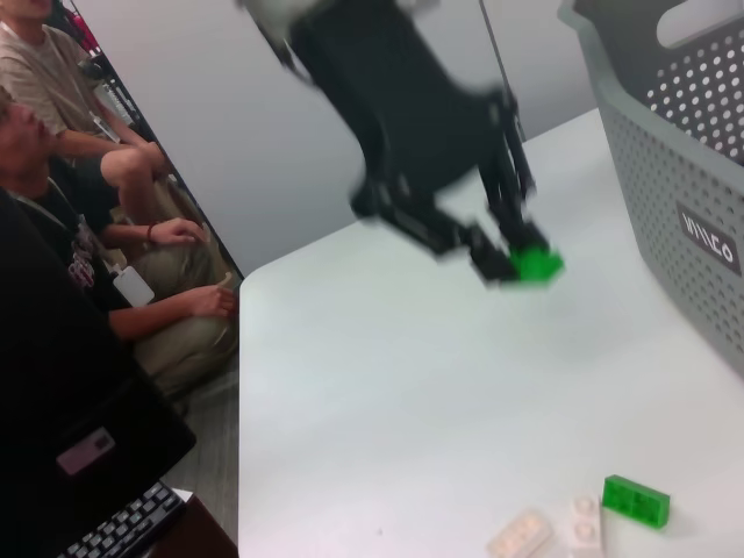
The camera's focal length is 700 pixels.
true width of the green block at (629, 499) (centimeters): 1.7
